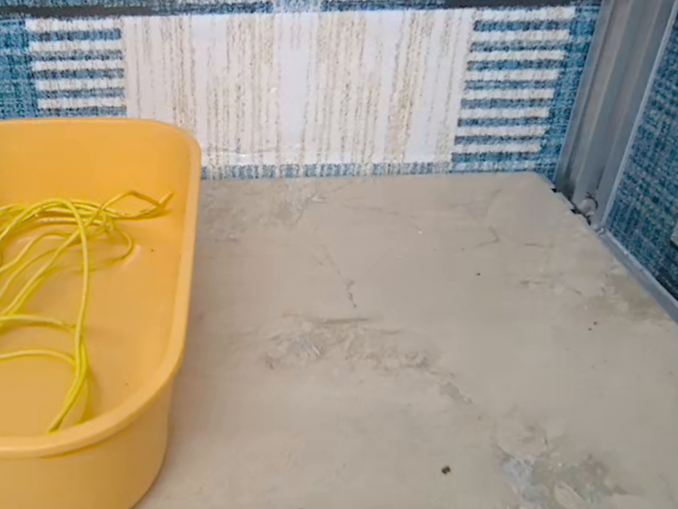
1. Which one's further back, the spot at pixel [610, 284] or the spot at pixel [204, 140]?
spot at pixel [204, 140]
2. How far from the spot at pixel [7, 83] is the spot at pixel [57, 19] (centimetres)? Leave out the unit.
6
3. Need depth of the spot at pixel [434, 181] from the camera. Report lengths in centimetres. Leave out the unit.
50
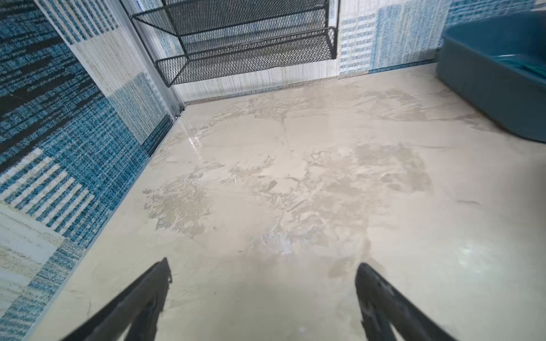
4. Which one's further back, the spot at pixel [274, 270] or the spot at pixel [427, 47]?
spot at pixel [427, 47]
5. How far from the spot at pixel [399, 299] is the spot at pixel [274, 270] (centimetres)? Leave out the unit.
13
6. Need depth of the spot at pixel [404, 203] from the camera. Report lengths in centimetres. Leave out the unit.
20
